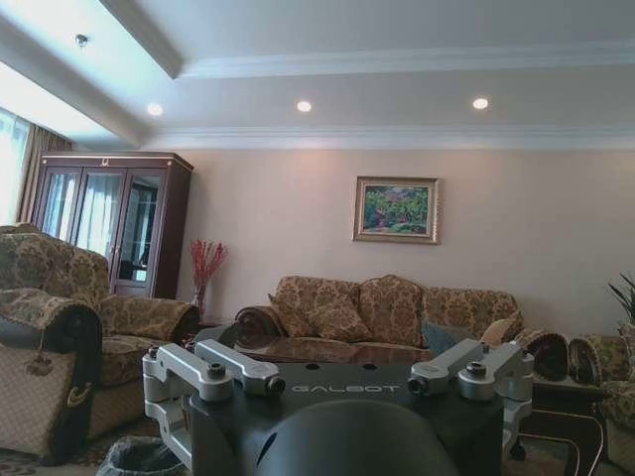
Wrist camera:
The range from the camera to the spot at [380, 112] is 360.5 centimetres.
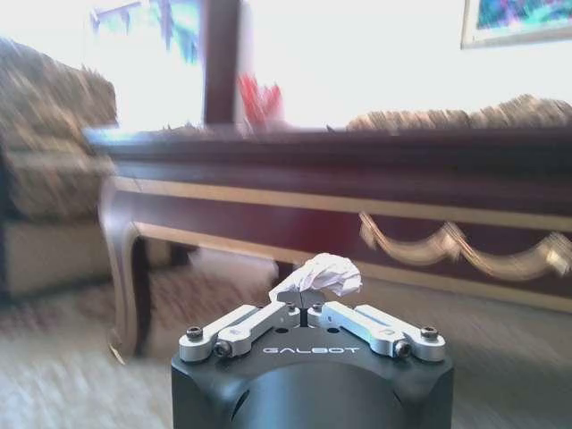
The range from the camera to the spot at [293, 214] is 53.3 centimetres.
